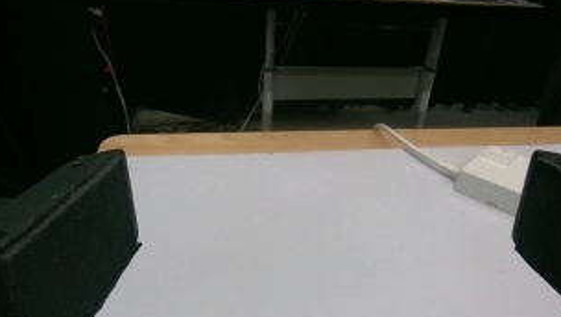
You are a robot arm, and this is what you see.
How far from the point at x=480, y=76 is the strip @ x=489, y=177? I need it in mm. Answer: about 2451 millimetres
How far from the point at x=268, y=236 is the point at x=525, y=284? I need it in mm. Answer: about 201 millimetres
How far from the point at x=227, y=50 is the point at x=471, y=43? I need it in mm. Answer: about 1535 millimetres
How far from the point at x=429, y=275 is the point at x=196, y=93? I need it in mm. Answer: about 1791 millimetres
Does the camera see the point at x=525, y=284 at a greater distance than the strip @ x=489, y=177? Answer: no
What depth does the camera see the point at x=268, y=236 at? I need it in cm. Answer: about 32.9 centimetres
